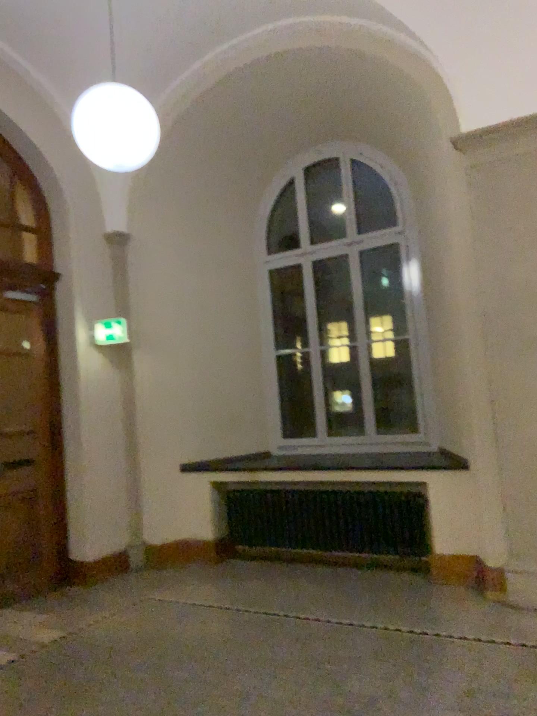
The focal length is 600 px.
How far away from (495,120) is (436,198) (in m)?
0.66

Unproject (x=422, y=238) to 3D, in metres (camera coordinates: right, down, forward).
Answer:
(1.23, -0.89, 4.74)

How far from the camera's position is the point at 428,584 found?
14.6 feet

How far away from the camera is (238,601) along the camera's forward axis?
14.2 ft

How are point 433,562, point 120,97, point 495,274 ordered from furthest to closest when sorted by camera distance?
point 433,562 > point 495,274 > point 120,97

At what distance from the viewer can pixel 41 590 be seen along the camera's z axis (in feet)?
16.0

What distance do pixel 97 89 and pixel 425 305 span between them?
2930mm

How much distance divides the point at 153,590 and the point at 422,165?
12.8ft

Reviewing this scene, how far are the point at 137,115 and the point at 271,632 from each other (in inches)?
128

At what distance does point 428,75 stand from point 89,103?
2459 millimetres

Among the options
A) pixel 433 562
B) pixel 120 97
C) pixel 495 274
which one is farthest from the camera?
pixel 433 562

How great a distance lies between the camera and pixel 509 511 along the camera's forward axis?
152 inches

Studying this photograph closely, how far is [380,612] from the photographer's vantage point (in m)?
3.96

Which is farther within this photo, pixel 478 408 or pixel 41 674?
pixel 478 408

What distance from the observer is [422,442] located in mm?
4961

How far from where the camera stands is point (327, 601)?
4215 millimetres

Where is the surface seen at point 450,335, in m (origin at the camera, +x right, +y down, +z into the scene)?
(1.40, -0.11, 4.57)

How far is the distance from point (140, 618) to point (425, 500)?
2345 millimetres

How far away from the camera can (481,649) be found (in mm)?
3354

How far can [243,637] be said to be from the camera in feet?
12.2

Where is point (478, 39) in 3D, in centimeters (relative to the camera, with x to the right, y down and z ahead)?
(145, -214, 412)

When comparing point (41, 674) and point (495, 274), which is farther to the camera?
point (495, 274)

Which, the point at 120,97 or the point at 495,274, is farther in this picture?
the point at 495,274
